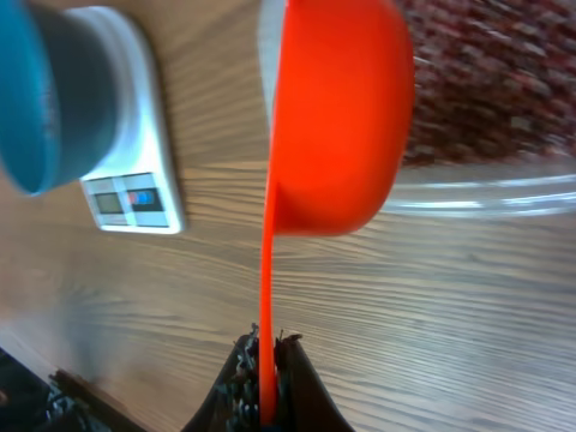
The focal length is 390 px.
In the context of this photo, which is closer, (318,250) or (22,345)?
(318,250)

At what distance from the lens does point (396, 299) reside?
25.8cm

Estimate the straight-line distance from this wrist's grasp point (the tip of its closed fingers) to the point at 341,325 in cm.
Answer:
20.6

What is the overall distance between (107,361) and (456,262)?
529 mm

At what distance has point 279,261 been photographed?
0.31 meters

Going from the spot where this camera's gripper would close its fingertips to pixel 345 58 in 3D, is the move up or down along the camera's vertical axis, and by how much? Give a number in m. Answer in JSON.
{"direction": "up", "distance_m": 0.072}

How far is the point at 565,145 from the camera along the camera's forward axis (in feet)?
0.53

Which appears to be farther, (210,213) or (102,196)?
(102,196)

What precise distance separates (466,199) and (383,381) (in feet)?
0.47

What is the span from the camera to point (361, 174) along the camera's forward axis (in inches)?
3.79

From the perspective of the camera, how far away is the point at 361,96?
9.2cm

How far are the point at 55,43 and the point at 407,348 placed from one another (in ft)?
1.07

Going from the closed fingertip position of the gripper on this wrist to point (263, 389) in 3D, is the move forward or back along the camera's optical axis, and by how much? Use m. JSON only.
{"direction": "back", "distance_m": 0.027}

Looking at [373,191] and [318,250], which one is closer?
[373,191]

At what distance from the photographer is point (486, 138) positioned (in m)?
0.18

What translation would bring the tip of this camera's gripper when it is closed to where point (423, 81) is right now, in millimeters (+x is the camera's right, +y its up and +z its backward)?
(67, 99, -91)

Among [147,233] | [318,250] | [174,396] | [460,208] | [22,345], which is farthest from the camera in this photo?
[22,345]

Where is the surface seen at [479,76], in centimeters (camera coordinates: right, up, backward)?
(8.4, 6.1, -17.2)

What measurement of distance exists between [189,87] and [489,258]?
0.872 feet

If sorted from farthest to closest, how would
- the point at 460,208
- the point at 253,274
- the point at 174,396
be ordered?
1. the point at 174,396
2. the point at 253,274
3. the point at 460,208

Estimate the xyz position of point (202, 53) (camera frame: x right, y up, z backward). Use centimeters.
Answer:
(-7.0, 13.4, -31.7)

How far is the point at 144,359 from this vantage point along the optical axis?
491 millimetres

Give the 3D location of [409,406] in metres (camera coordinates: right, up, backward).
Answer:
(0.084, -0.131, -0.270)

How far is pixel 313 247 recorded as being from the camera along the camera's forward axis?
0.954ft

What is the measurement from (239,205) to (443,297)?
0.566 ft

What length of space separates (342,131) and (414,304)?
0.19m

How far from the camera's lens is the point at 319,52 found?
0.300 feet
